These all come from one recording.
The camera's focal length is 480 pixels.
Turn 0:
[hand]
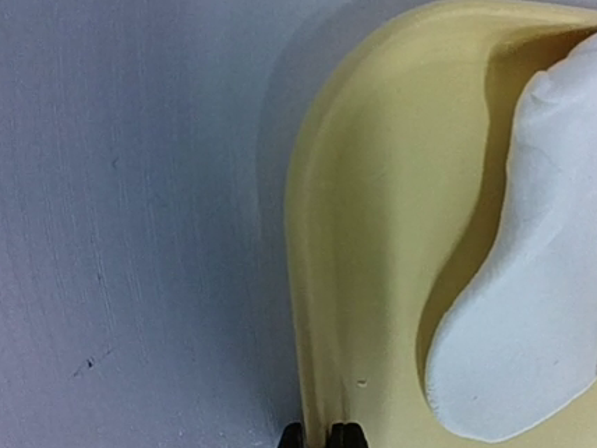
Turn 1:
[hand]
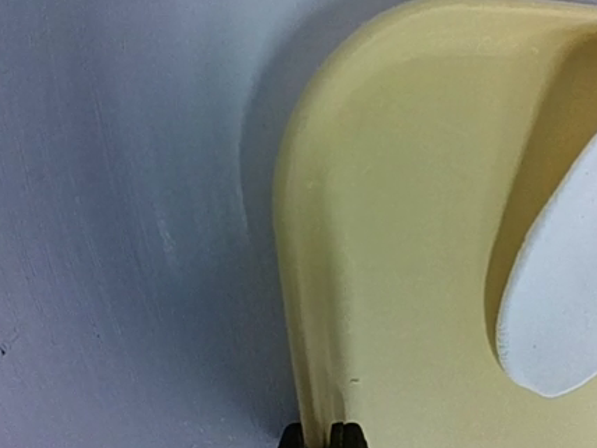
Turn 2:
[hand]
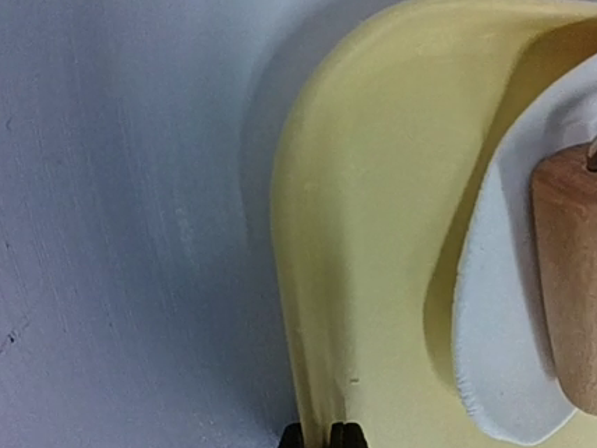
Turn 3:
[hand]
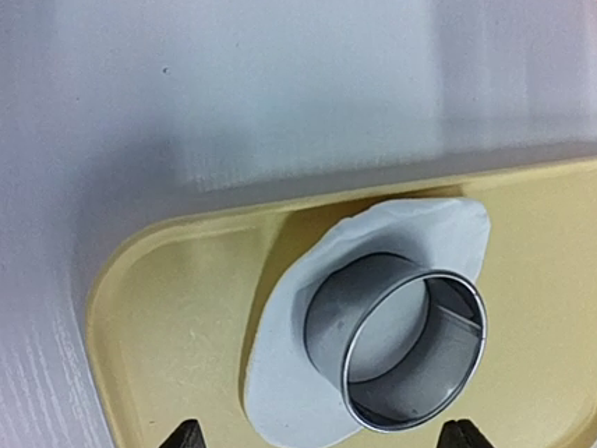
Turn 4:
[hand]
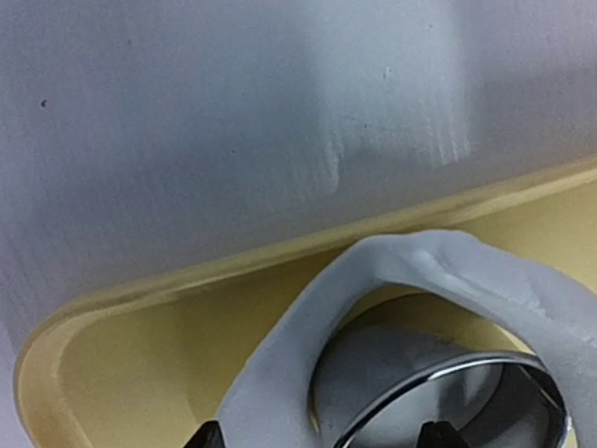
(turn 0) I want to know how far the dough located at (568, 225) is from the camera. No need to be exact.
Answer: 9 centimeters
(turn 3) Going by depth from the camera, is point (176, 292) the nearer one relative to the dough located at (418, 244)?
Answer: yes
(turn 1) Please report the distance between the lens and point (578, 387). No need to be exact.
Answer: 12 centimeters
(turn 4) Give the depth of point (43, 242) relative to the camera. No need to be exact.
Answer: 11 centimeters
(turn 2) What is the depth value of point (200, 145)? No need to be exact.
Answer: 8 centimeters
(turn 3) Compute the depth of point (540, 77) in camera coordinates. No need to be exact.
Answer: 20 centimeters
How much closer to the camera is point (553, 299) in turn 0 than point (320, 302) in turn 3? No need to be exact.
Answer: 7 centimeters
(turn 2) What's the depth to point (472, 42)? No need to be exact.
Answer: 8 centimeters
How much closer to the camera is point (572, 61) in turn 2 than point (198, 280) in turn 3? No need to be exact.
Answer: 6 centimeters
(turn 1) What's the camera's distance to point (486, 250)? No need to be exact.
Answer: 10 centimeters
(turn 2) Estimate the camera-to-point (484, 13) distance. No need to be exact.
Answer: 8 centimeters
